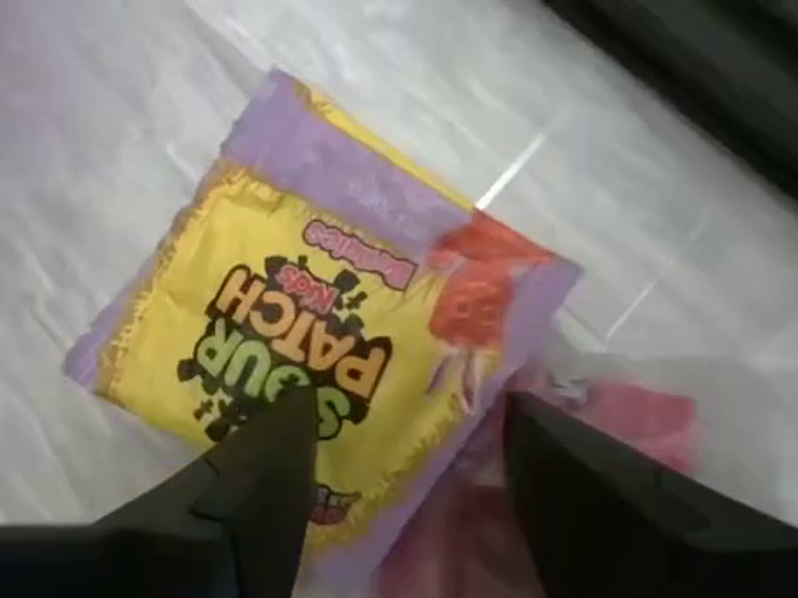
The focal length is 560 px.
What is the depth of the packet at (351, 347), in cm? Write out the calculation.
Real span ≈ 7.2 cm
Edges: (175, 220), (469, 432)
Apparent span = √((469 − 175)² + (432 − 220)²) = 362 px
Depth = focal length × real span ÷ apparent span = 560 × 7.2 ÷ 362 = 11.1 cm
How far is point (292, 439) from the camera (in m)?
0.08
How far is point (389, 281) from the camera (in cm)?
10.2
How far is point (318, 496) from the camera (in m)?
0.10
